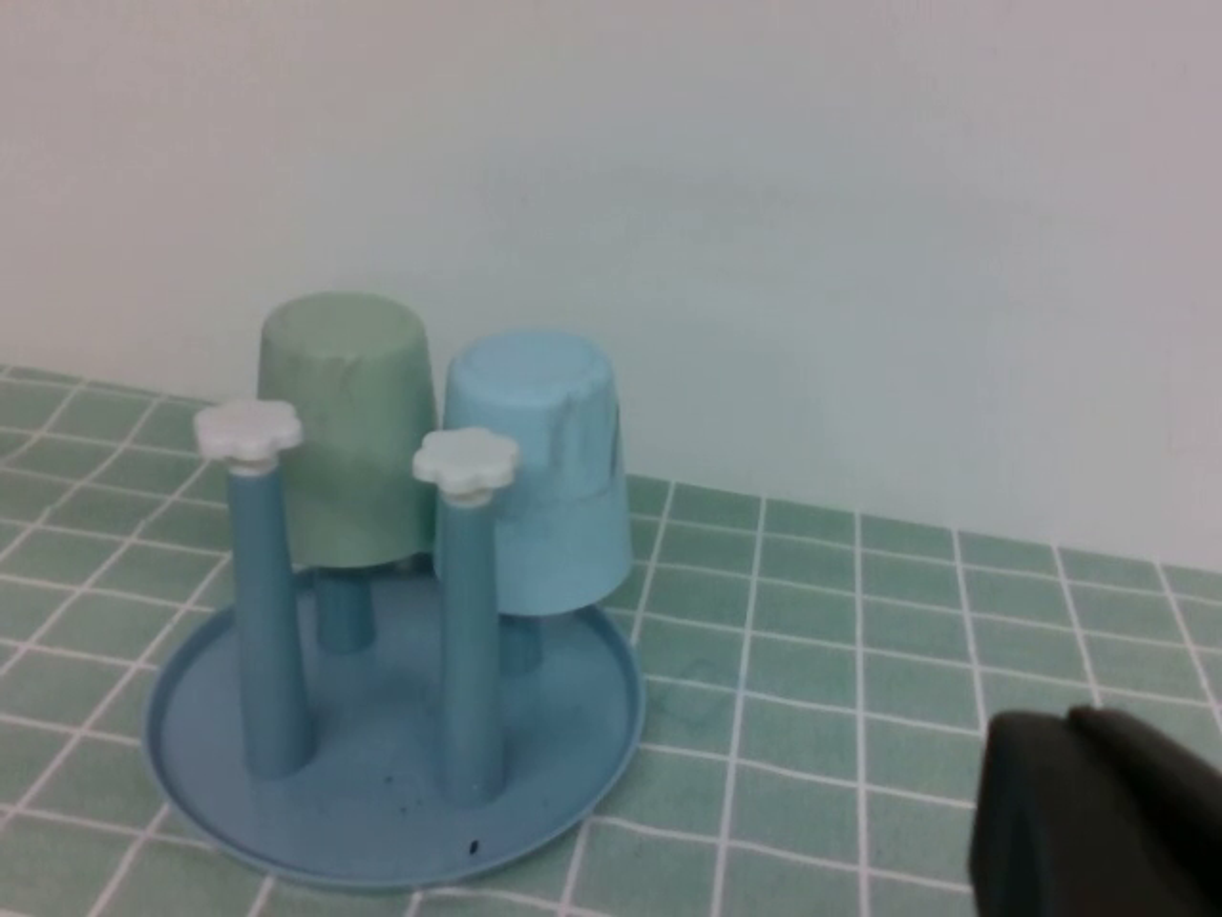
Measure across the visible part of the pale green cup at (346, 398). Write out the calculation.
True span ≈ 8.4 cm
Edges: (334, 293), (366, 566)
Span in pixels = √((366 - 334)² + (566 - 293)²) = 275 px
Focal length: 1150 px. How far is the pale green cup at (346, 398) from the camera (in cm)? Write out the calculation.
Distance from the camera = focal length · true span / span in pixels = 1150 · 8.4 / 275 = 35.1 cm
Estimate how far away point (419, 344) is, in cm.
34.2
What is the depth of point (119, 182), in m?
0.49
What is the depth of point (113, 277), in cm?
51.2
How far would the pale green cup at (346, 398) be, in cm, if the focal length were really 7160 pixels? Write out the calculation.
Distance from the camera = focal length · true span / span in pixels = 7160 · 8.4 / 275 = 218.7 cm
